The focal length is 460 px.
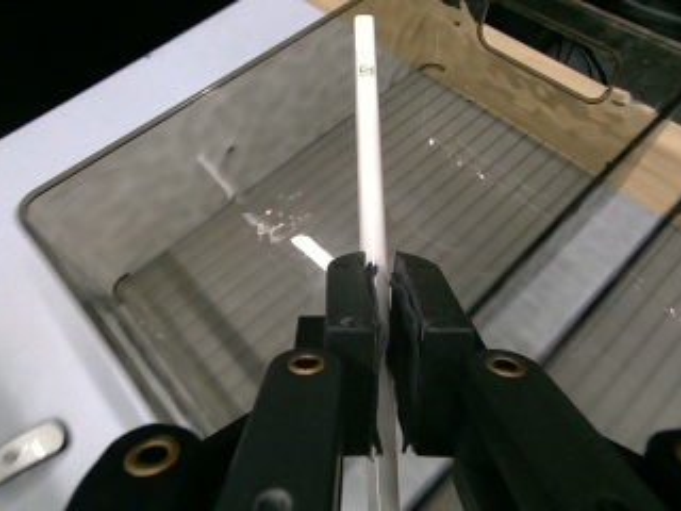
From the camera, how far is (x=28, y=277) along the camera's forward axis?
0.252 meters

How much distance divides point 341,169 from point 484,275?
103 mm

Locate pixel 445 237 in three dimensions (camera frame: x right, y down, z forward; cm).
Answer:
(5.7, -1.0, 25.1)

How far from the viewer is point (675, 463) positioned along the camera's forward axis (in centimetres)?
5.5

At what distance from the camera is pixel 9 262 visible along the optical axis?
258mm

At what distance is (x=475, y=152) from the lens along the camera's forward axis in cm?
27.9

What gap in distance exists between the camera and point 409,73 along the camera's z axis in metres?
0.315

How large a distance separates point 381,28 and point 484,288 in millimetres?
164

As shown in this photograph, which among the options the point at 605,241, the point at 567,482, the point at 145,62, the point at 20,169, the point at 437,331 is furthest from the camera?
the point at 145,62

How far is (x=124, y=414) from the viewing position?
0.699ft

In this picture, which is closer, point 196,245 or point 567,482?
point 567,482

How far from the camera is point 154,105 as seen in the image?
12.38 inches

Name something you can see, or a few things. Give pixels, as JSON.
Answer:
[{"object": "white stick", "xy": [369, 160]}]

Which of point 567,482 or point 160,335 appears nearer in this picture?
point 567,482

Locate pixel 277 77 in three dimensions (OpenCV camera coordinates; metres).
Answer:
(-0.032, -0.092, 0.237)

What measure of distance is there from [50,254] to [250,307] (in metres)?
0.094

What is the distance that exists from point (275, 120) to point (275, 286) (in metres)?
0.092

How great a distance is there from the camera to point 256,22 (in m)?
0.354
